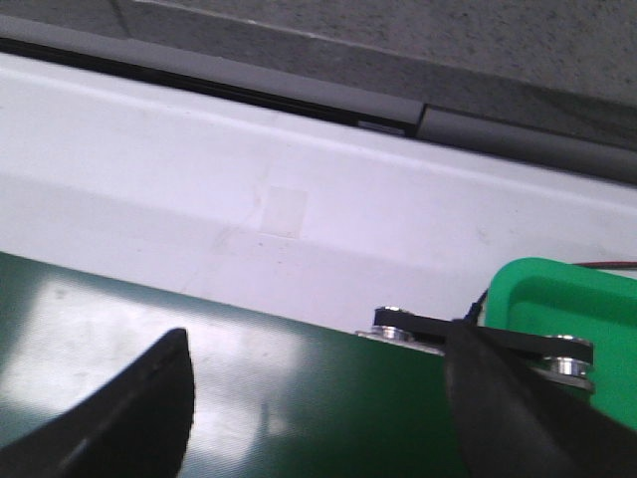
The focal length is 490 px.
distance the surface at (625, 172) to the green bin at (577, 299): 0.13 m.
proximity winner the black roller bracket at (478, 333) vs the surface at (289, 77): The black roller bracket at (478, 333).
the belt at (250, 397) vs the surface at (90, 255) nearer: The belt at (250, 397).
